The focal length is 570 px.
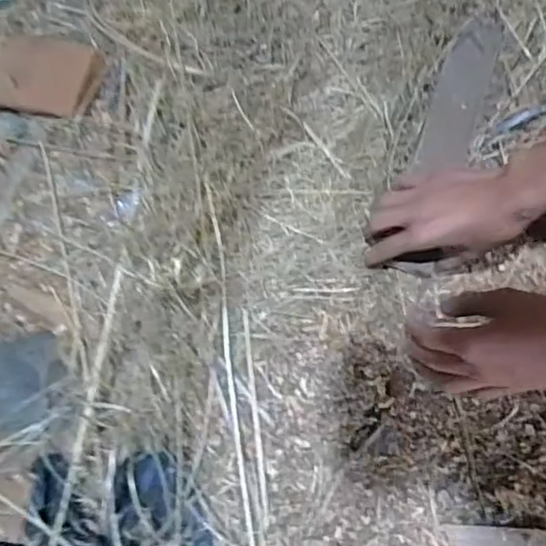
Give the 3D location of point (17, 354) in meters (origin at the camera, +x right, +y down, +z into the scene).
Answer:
(-0.255, 0.081, 0.576)

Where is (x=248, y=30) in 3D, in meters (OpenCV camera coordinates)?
(-0.029, -0.293, 0.669)

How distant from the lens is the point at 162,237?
53.2 centimetres

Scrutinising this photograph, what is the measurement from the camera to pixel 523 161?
0.43 metres

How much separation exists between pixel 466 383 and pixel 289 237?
23.2 cm

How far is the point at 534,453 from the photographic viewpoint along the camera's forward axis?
0.53 m

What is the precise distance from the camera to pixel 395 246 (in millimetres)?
518

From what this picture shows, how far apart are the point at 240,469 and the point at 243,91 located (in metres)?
0.41

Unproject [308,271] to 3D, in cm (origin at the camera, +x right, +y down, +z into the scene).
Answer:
(3.7, -0.2, 58.2)

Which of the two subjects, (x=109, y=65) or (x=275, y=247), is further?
(x=109, y=65)

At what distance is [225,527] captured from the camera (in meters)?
0.52

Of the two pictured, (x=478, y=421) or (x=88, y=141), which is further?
(x=88, y=141)

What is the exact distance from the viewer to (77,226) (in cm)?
62.4

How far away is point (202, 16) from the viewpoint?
0.67m

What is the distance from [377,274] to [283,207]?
123mm

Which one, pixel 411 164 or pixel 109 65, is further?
pixel 109 65

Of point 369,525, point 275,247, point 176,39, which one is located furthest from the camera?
point 176,39

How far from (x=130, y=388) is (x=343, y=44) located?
45.9cm

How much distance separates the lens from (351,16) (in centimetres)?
67.5

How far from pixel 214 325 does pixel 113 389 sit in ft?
0.39

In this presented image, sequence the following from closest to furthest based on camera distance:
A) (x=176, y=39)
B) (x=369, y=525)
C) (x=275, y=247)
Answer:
(x=369, y=525), (x=275, y=247), (x=176, y=39)

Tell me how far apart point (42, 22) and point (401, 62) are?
0.44 m

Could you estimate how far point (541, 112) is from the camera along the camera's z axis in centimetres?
59.2
